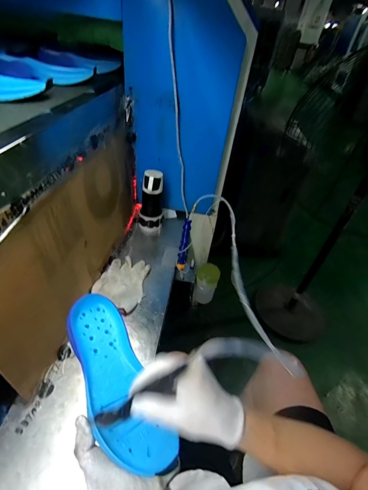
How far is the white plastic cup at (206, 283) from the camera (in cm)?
89.5
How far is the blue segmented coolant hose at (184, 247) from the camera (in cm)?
78.9
